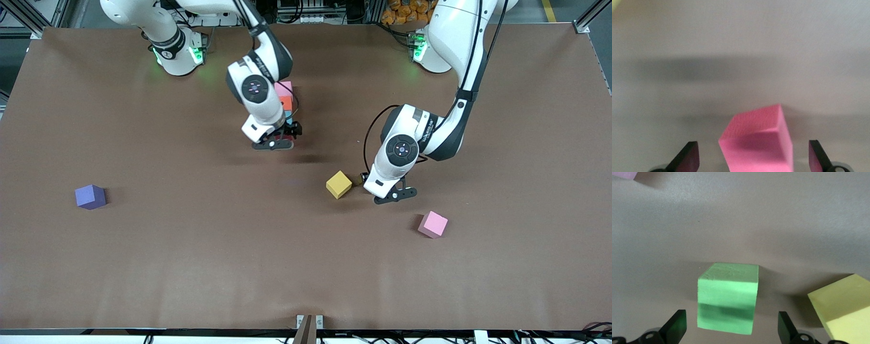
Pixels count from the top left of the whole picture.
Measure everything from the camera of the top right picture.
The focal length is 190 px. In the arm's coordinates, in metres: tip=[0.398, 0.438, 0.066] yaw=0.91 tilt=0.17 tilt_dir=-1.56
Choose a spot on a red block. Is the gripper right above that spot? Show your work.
Red block: at (758, 146)
Going straight down, the gripper lands at: (754, 143)
Offset right in the picture ≈ 0.004 m
Offset up in the picture ≈ -0.002 m
Picture right, in the arm's axes = (cos(yaw), sin(yaw)) = (cos(0.91), sin(0.91)) = (0.614, 0.790)
Picture up, in the arm's axes = (-sin(yaw), cos(yaw)) = (-0.790, 0.614)
Move = offset right × picture right + offset up × picture up = 0.004 × (0.614, 0.790) + (-0.002) × (-0.790, 0.614) = (0.004, 0.002) m
Target = tip + move = (0.398, 0.438) + (0.004, 0.002) = (0.402, 0.440) m
Distance to move = √(0.004² + 0.002²) = 0.004 m
Lined up (within 0.02 m)? 0.004 < 0.02, so yes
